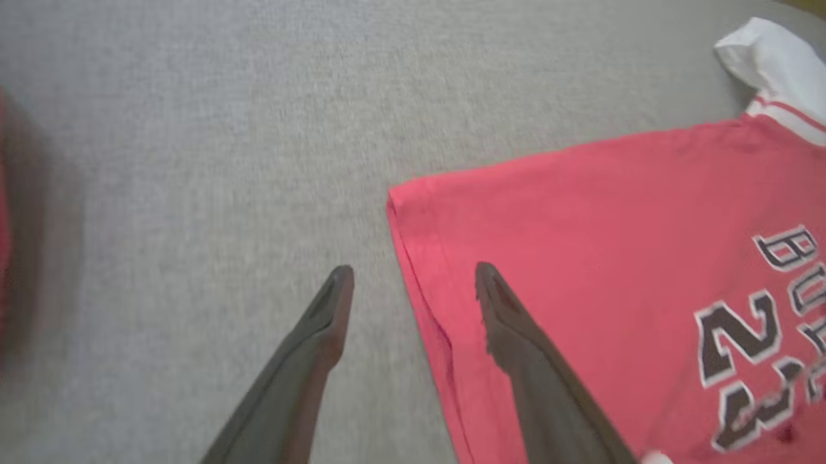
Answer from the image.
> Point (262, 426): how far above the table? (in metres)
It's 0.08 m up.
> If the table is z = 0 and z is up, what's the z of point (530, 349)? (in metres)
Its height is 0.07 m.
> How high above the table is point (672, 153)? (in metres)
Its height is 0.00 m.
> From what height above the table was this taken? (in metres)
It's 0.14 m up.
